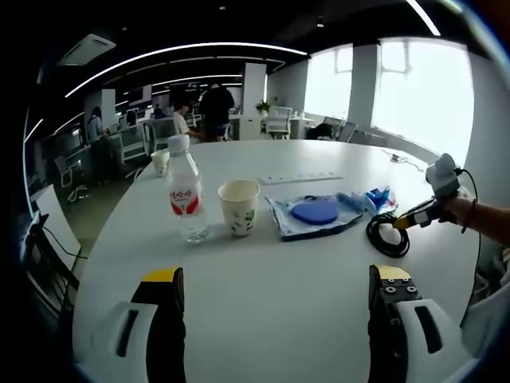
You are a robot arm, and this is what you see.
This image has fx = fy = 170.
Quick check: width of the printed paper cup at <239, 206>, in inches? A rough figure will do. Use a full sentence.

For the printed paper cup at <239, 206>, the width is 2 in.

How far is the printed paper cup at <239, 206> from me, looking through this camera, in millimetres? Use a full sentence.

From the viewpoint of this photo, the printed paper cup at <239, 206> is 252 mm away.

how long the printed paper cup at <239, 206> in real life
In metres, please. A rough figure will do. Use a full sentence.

Lengthwise, the printed paper cup at <239, 206> comes in at around 0.10 m.

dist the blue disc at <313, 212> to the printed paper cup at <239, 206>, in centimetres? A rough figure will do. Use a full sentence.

The printed paper cup at <239, 206> lies at a distance from the blue disc at <313, 212> of about 17 cm.

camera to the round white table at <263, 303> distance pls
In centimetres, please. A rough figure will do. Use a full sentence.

The distance from the camera to the round white table at <263, 303> is 19 cm.

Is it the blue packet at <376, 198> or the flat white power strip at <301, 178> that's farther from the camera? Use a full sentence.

When the blue packet at <376, 198> and the flat white power strip at <301, 178> are compared by camera distance, the farther is the flat white power strip.

